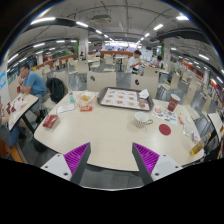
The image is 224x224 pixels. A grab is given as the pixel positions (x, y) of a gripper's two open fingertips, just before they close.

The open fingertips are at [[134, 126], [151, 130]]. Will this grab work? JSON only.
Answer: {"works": false, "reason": "slips"}

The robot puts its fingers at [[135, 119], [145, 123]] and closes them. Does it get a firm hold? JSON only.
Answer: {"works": false, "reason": "too_narrow"}

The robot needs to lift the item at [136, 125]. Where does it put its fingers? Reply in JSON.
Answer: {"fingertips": [[133, 117], [148, 122]]}

